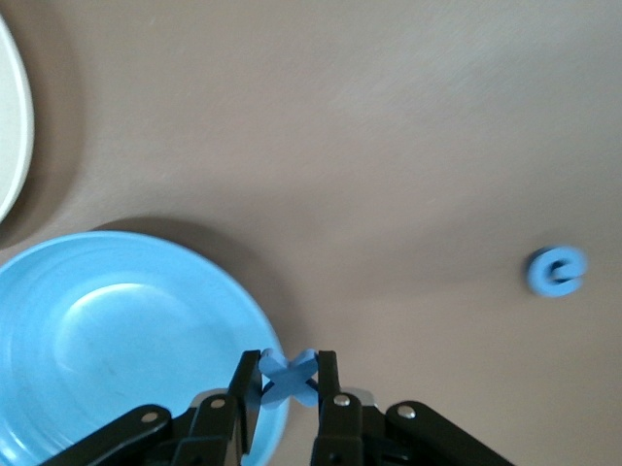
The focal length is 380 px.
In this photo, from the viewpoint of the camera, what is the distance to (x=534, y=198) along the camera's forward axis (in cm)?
23.1

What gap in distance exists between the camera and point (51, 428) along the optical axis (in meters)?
0.255

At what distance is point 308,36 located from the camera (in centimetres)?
21.1

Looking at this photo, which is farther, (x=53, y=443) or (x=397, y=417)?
(x=53, y=443)

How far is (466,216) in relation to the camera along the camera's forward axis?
0.233m

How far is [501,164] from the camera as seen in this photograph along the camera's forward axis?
226 mm

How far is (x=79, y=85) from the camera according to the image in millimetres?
216

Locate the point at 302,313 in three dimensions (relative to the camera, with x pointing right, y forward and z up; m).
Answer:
(-0.007, 0.247, -0.051)

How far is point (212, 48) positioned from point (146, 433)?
19.5cm

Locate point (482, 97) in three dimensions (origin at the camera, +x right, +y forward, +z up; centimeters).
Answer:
(9.9, 21.8, 8.0)

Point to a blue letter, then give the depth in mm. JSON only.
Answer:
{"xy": [288, 376], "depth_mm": 148}

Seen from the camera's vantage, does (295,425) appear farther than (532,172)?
Yes

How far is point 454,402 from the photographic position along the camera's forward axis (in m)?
0.261

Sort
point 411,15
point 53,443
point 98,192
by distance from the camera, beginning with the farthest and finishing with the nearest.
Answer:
point 53,443 → point 98,192 → point 411,15

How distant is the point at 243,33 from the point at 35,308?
212mm

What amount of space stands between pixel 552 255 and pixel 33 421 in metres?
0.355

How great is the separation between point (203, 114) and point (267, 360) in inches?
5.80

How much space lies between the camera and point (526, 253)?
0.238 meters
